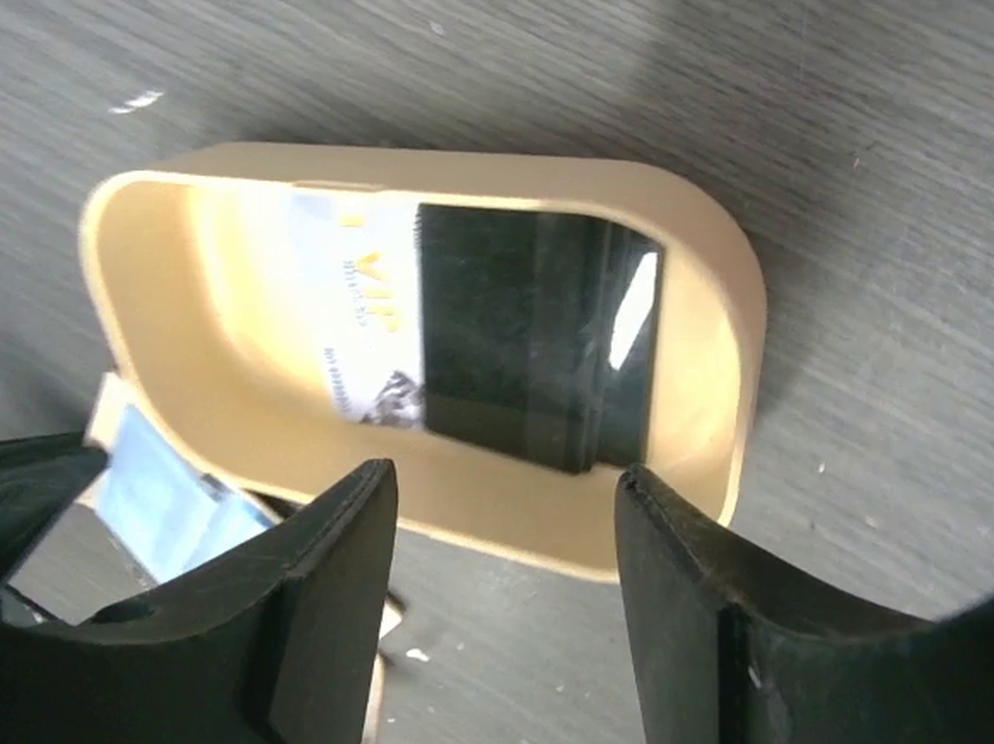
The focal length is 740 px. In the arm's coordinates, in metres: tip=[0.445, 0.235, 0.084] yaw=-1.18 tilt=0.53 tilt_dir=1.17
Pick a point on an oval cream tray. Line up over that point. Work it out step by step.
Oval cream tray: pixel (689, 209)
Spot straight below the gripper: (596, 346)
Offset right in the picture ≈ 0.023 m
Offset up in the picture ≈ 0.043 m
Picture right, in the arm's axes = (cos(yaw), sin(yaw)) = (cos(-1.18), sin(-1.18)) = (0.381, -0.925)
Picture up, in the arm's axes = (-sin(yaw), cos(yaw)) = (0.925, 0.381)
Move = offset right × picture right + offset up × picture up = 0.023 × (0.381, -0.925) + 0.043 × (0.925, 0.381) = (0.049, -0.005) m
New position = tip + move = (0.445, 0.235) + (0.049, -0.005) = (0.494, 0.230) m
Length of the move = √(0.049² + (-0.005)²) = 0.049 m
Lined up to begin with (within 0.02 m)? 0.049 ≥ 0.02, so no
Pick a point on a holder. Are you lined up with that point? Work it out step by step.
Holder: pixel (569, 524)
Spot straight below the gripper: (596, 346)
Offset right in the picture ≈ 0.001 m
Offset up in the picture ≈ -0.046 m
Picture right, in the arm's axes = (cos(yaw), sin(yaw)) = (cos(-1.18), sin(-1.18)) = (0.381, -0.925)
Picture up, in the arm's axes = (-sin(yaw), cos(yaw)) = (0.925, 0.381)
Move = offset right × picture right + offset up × picture up = 0.001 × (0.381, -0.925) + (-0.046) × (0.925, 0.381) = (-0.042, -0.018) m
New position = tip + move = (0.445, 0.235) + (-0.042, -0.018) = (0.403, 0.217) m
Length of the move = √((-0.042)² + (-0.018)²) = 0.046 m
Lined up (within 0.02 m)? 0.046 ≥ 0.02, so no
